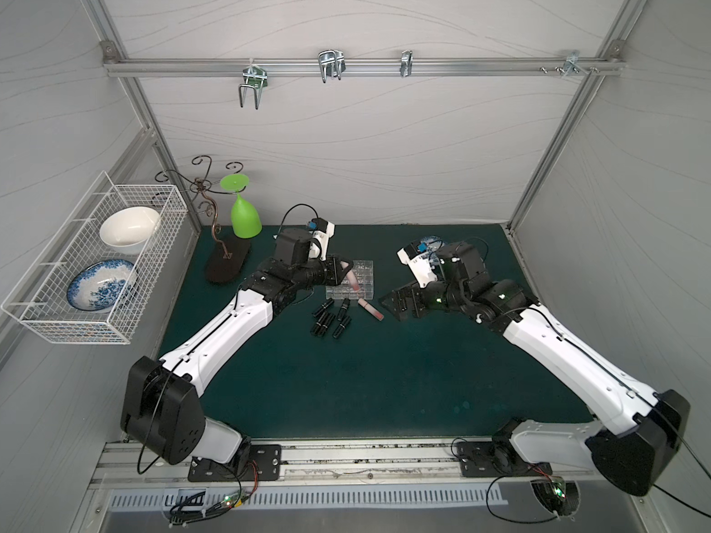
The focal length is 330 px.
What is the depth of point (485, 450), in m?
0.761
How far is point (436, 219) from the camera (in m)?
1.272
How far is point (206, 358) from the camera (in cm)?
45.8
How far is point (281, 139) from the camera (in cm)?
100.3
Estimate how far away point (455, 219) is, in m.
1.289
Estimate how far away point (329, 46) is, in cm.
81.2
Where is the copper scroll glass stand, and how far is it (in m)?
(226, 263), 1.114 m
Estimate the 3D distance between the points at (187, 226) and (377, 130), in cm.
76.2
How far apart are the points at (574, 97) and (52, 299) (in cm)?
131.7
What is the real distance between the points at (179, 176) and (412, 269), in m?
0.829
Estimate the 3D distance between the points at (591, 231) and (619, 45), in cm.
45.0
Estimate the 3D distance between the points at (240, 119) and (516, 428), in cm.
101.1
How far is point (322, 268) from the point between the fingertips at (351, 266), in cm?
11.4
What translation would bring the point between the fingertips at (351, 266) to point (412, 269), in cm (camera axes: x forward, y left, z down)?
-12.9, -12.2, 0.2
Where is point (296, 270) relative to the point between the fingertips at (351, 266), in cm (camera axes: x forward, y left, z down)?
-14.0, 11.1, 0.4
